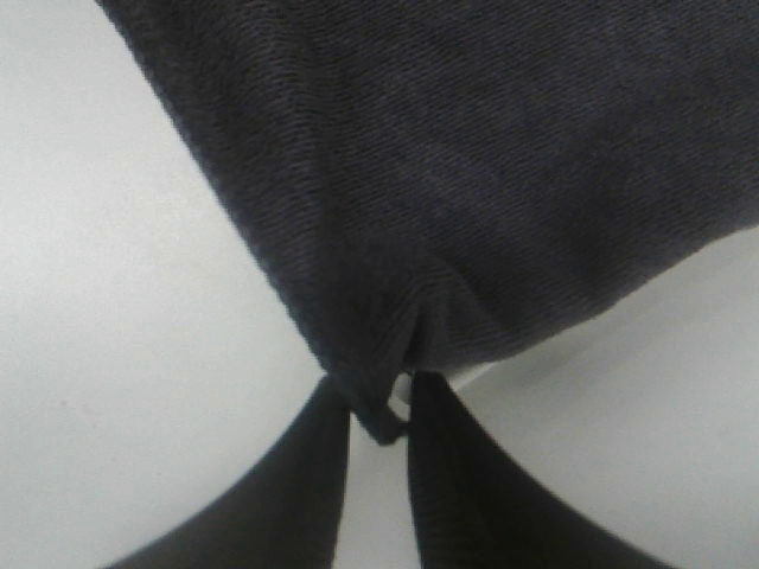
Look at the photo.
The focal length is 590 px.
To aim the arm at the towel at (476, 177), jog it 2 centimeters to the right and 4 centimeters up.
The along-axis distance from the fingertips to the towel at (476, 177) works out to 3 centimeters.
